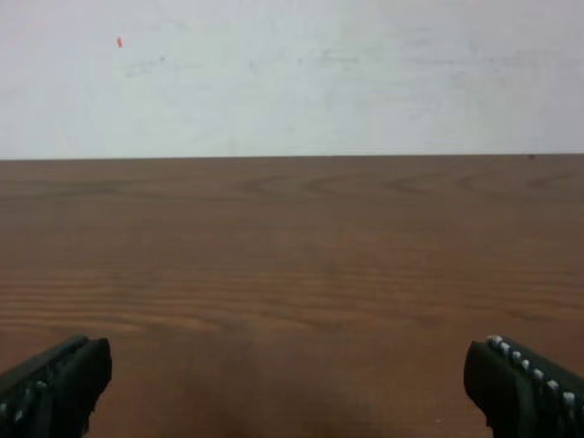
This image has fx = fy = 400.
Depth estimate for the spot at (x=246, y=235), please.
About 43.2 centimeters.
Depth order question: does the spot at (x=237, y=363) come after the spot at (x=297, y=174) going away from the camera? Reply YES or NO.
NO.
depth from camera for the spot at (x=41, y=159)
About 60.6 centimeters.
